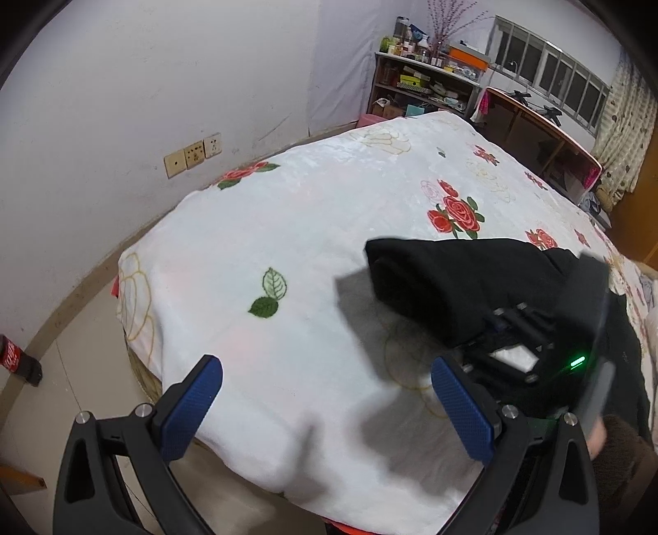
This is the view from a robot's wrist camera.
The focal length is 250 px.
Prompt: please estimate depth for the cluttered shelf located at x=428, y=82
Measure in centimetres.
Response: 126.7 centimetres

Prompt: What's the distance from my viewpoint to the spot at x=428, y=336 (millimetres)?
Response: 263 millimetres

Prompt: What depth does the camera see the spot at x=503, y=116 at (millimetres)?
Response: 1171 millimetres

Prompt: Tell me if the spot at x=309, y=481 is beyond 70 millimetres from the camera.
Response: Yes

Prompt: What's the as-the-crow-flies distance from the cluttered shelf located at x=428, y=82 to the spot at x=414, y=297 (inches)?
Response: 74.2 inches

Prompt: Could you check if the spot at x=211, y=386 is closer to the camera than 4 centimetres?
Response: No

